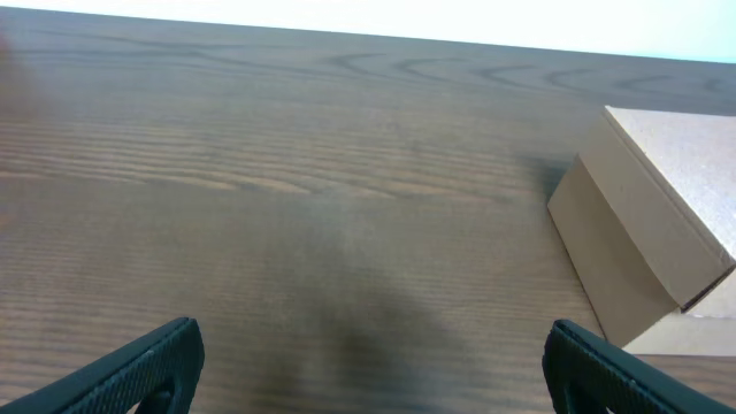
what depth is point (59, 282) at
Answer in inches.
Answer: 9.7 in
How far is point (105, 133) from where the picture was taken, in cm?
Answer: 35.8 cm
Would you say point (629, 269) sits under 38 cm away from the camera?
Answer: Yes
